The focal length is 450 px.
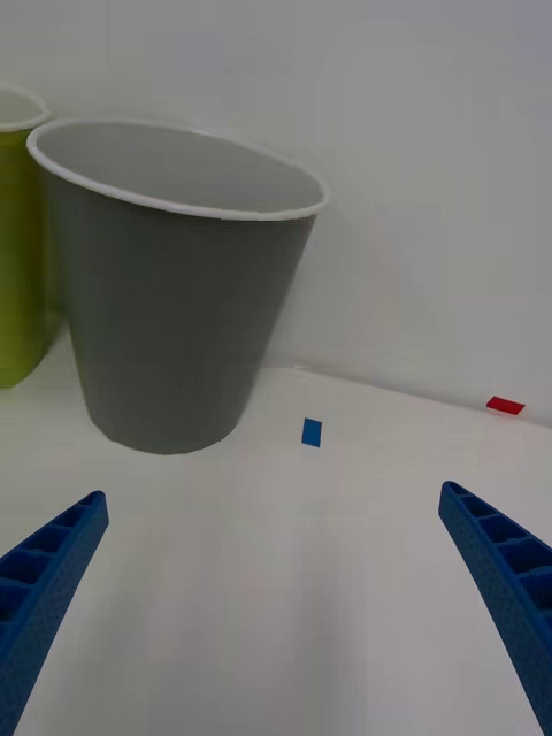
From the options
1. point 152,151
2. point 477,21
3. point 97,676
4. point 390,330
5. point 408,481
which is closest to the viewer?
point 97,676

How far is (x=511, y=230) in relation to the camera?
1.390ft

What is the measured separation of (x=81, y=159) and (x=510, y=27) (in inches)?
13.40

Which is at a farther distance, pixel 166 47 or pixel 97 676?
pixel 166 47

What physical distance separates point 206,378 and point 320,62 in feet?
0.877

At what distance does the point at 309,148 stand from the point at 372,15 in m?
0.103

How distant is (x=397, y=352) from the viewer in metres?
0.521

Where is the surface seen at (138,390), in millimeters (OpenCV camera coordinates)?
(-104, 16, 344)

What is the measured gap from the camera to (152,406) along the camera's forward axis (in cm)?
35.5

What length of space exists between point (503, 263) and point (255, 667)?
411 mm

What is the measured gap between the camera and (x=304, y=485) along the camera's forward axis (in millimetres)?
402

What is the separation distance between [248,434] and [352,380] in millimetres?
167

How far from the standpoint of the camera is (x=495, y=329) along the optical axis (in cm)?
49.1

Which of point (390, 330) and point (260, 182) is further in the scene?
point (390, 330)

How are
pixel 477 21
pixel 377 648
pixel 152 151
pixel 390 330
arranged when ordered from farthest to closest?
1. pixel 390 330
2. pixel 152 151
3. pixel 477 21
4. pixel 377 648

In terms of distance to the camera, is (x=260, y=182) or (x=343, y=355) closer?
(x=260, y=182)

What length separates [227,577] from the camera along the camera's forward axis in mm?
322

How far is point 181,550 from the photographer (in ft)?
1.085

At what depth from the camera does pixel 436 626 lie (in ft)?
1.068

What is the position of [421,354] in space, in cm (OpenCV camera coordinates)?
(17.0, -1.7, 52.0)

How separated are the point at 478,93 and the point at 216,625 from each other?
445mm

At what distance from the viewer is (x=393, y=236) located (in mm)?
437

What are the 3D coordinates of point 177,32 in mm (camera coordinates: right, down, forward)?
(-76, -265, 351)
